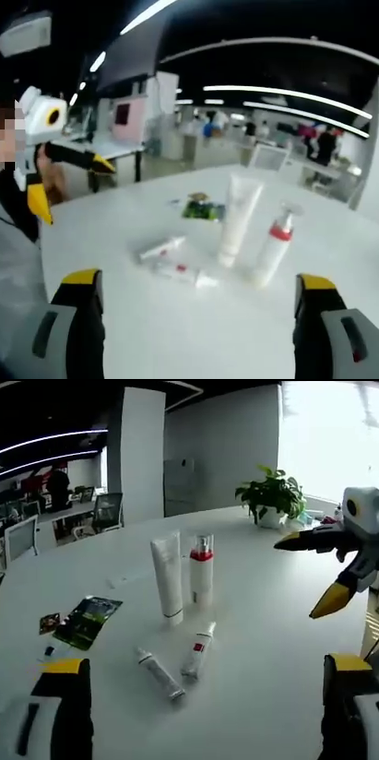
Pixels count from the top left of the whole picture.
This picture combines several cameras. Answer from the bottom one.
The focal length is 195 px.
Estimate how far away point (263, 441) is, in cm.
219.6
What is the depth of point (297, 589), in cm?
49.2
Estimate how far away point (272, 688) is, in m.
0.245
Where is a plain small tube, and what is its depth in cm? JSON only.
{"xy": [159, 673], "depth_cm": 24.4}
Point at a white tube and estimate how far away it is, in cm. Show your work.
Location: (166, 576)
Opposite edges: (155, 578), (181, 577)
Size in the image = √((181 − 155)² + (578 − 577)²) = 26 px
True size ≈ 4.4 cm
Distance = focal length × true size / size in the image = 195 × 4.4 / 26 = 33.0 cm
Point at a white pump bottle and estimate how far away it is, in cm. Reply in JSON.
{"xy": [201, 570], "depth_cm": 37.5}
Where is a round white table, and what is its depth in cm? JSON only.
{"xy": [279, 616], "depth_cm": 39.6}
